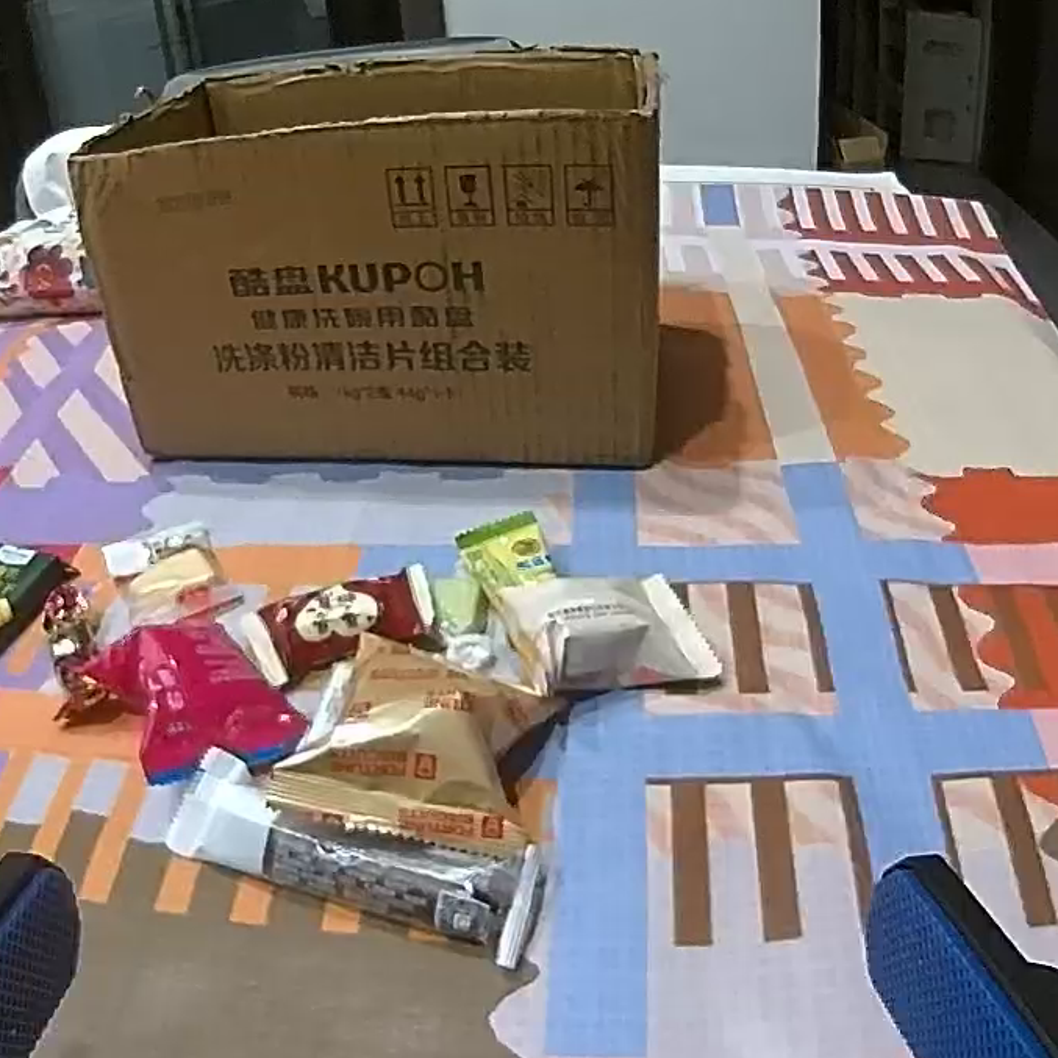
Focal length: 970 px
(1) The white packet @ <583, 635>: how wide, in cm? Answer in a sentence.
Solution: The white packet @ <583, 635> is roughly 3.4 cm across.
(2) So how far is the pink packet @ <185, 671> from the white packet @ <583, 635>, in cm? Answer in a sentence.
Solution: The 3D distance between the pink packet @ <185, 671> and the white packet @ <583, 635> comes to 12.3 cm.
